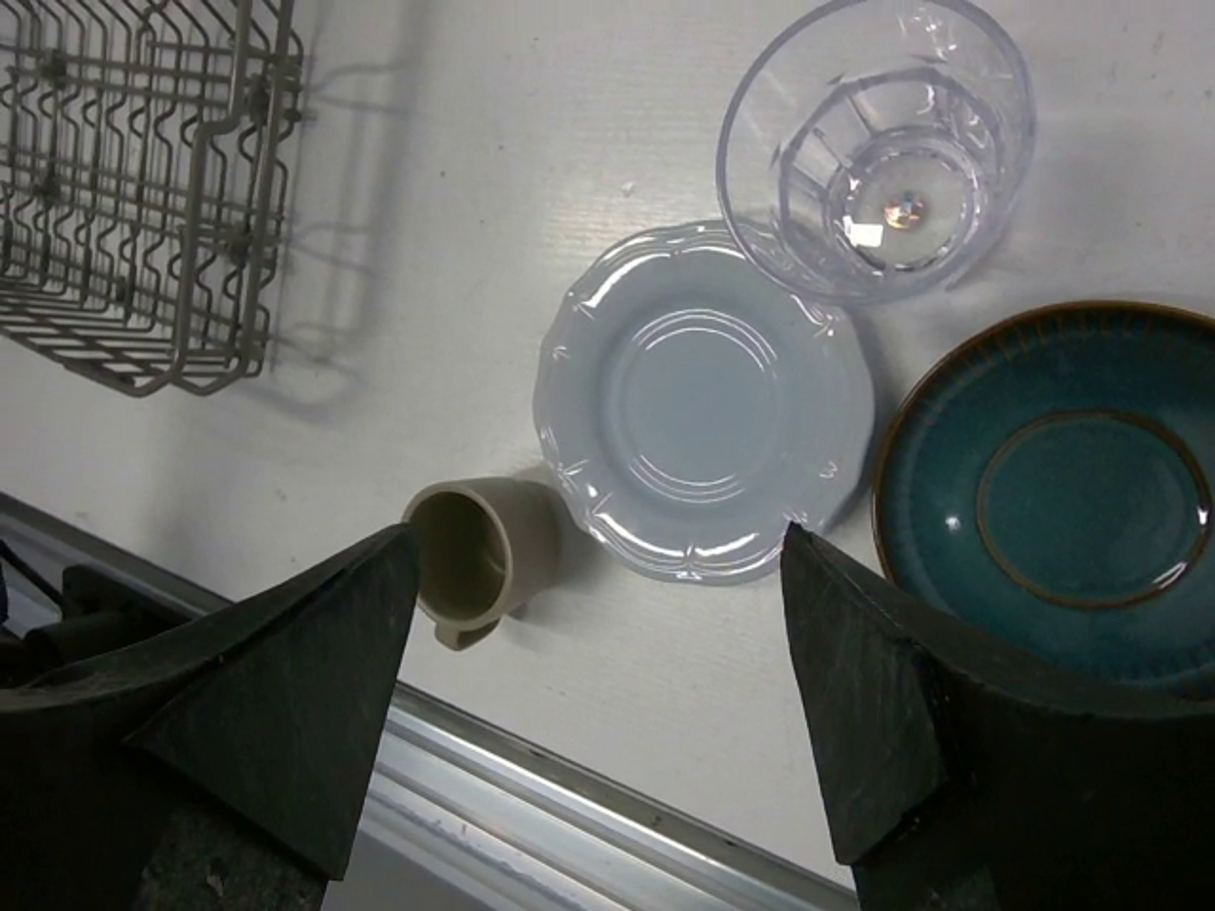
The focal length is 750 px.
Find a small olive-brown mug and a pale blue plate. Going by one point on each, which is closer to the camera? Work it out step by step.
Small olive-brown mug: at (485, 555), depth ≈ 37.9 cm
Pale blue plate: at (703, 399), depth ≈ 31.7 cm
Comparison: 31.7 < 37.9
Closer: pale blue plate
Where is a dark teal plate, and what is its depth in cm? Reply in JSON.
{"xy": [1065, 484], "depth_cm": 25.8}
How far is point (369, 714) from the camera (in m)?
0.121
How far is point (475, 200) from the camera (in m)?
0.373
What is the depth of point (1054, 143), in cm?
25.4
